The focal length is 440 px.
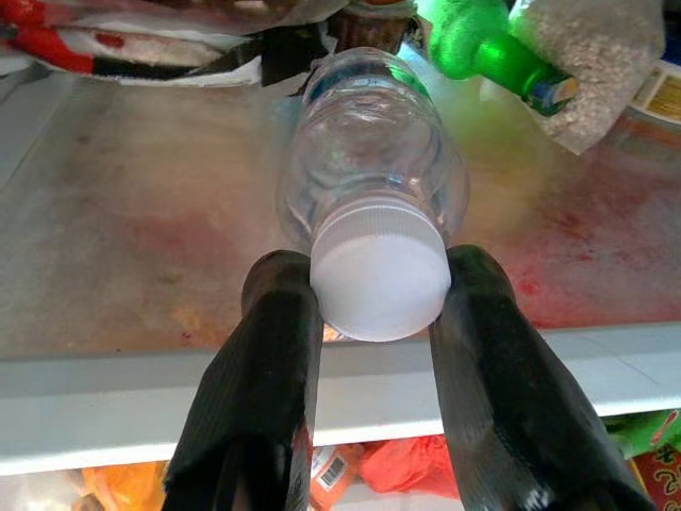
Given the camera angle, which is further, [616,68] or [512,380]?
[616,68]

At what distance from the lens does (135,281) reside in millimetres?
167

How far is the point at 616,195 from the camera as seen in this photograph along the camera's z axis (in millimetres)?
273

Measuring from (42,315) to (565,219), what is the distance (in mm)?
259

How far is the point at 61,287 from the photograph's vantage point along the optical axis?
16.1 centimetres

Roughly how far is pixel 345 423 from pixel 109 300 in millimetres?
98

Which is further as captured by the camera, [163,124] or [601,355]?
[163,124]

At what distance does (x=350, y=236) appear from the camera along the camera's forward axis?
0.085m

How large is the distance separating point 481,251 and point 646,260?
193mm

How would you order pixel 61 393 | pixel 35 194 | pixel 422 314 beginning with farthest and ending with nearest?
pixel 35 194 → pixel 61 393 → pixel 422 314

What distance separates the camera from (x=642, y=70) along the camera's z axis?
0.289 m

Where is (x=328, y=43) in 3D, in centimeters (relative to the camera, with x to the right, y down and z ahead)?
(-1.1, -13.5, 27.6)

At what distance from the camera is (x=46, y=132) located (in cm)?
22.9

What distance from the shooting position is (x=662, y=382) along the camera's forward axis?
0.164m

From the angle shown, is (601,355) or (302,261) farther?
(601,355)

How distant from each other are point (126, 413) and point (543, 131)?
0.315m

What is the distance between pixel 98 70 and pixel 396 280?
256 mm

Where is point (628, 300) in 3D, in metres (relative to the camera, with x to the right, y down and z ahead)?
(0.138, 0.023, 0.208)

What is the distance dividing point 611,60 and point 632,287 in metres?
0.162

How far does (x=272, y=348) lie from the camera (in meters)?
0.066

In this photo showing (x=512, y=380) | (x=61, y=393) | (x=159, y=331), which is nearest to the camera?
(x=512, y=380)

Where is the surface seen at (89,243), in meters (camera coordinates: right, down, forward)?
(-0.106, -0.004, 0.179)

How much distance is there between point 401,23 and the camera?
319 mm
